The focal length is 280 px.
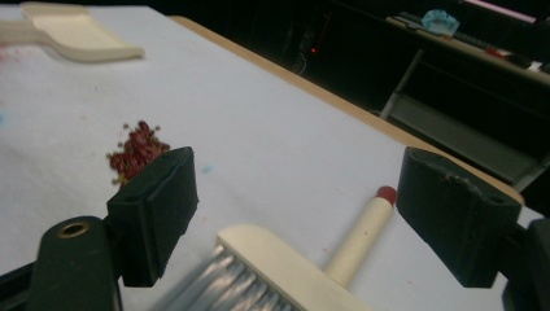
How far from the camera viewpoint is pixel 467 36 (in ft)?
4.056

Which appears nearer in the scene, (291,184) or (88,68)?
(291,184)

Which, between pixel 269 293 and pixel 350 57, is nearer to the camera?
pixel 269 293

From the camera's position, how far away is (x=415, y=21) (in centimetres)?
120.5

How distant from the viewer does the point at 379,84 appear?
1677mm

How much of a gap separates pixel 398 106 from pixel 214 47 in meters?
1.363

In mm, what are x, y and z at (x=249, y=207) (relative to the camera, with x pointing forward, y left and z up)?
(248, 22, -46)

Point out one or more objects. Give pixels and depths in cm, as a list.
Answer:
- brush (286, 266): 19.9 cm

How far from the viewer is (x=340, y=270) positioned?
219 mm

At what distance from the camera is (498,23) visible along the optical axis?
1260mm

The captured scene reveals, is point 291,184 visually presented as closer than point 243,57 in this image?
Yes

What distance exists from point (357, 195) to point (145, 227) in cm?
26.6

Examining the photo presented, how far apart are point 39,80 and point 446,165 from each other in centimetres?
39.7

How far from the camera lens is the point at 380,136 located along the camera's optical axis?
1.400 feet

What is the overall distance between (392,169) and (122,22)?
52.5 centimetres

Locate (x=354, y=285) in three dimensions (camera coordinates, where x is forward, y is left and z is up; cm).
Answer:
(21.5, -6.2, -10.0)

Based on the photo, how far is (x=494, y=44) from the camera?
4.237 feet

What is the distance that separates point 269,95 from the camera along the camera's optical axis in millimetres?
436
